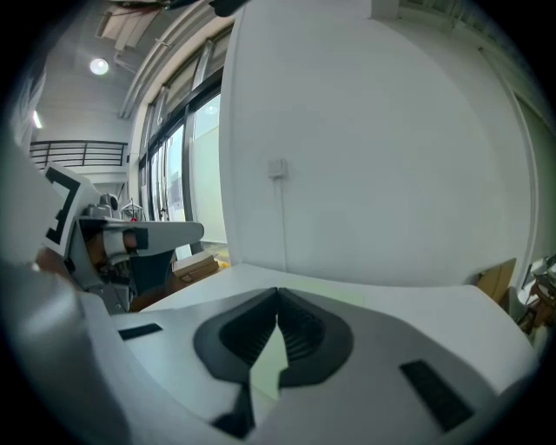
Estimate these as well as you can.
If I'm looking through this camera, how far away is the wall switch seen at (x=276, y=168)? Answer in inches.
22.7 inches
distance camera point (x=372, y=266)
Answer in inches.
18.9 inches
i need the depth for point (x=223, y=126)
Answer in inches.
26.1 inches
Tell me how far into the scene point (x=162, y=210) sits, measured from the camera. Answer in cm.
173.0 centimeters
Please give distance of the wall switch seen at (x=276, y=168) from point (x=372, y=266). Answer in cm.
61.1 centimeters
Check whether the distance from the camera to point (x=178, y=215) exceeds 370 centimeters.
No
